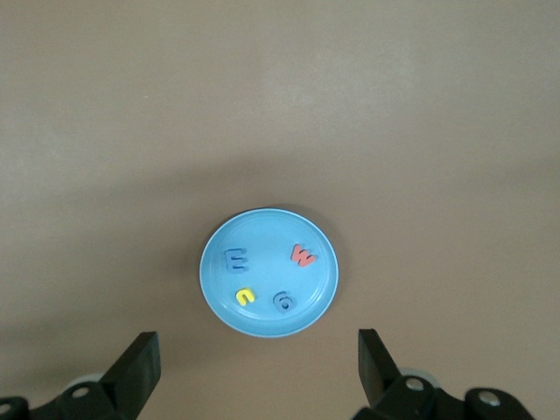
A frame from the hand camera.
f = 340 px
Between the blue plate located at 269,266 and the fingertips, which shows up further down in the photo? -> The fingertips
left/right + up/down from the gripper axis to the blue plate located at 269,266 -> 0.5 cm to the left, then 6.0 cm down
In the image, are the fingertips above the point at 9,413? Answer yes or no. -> Yes
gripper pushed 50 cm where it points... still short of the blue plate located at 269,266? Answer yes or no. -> No
